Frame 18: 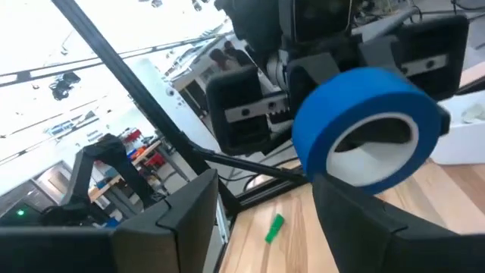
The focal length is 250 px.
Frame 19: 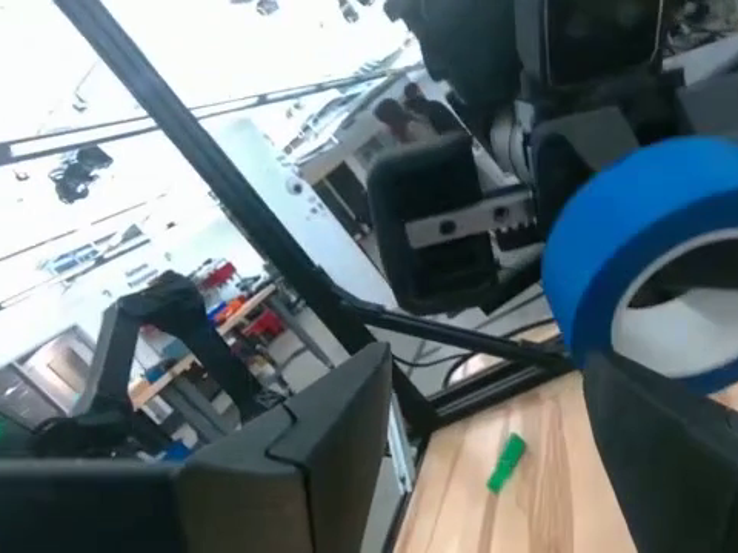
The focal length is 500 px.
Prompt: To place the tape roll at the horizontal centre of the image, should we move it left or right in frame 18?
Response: left

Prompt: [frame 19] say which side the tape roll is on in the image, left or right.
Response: right

